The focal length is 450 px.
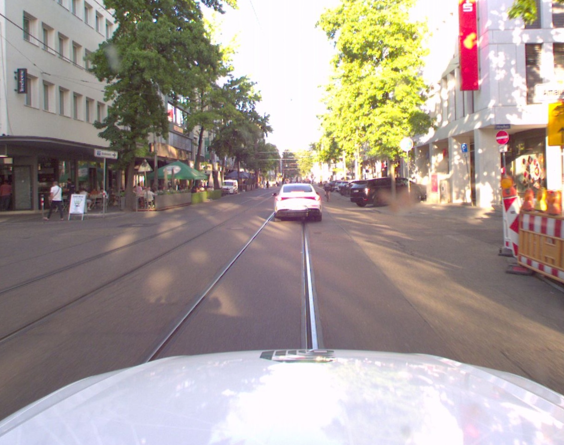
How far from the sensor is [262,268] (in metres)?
8.19

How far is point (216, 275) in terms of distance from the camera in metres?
7.61

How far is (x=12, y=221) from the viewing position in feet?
68.6

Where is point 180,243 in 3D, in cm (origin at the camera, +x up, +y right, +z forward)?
(-51, -263, 1204)

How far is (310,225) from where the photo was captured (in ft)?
51.4

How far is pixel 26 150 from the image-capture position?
23.2 metres

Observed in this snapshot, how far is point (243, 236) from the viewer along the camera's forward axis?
12958 mm

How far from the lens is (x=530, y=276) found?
23.7 feet

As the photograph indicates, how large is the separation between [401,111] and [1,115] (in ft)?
68.1

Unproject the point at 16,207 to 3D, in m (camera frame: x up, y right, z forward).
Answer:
(0.82, -13.79, 23.95)

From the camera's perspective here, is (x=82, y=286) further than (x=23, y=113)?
No

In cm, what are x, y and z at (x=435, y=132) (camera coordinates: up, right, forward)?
(573, 995, 2844)

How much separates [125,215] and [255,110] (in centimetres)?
3551

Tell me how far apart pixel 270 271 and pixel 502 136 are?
48.7 ft

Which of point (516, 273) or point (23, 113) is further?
point (23, 113)

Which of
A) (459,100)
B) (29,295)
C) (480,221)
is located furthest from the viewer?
(459,100)

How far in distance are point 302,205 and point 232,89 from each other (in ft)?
91.9

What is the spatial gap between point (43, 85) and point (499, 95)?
78.1 feet

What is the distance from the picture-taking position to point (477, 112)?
70.3 feet

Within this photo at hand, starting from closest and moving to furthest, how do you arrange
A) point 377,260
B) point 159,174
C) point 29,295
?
point 29,295, point 377,260, point 159,174

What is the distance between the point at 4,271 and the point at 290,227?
8.57m

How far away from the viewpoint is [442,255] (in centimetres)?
927

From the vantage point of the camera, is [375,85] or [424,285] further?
[375,85]
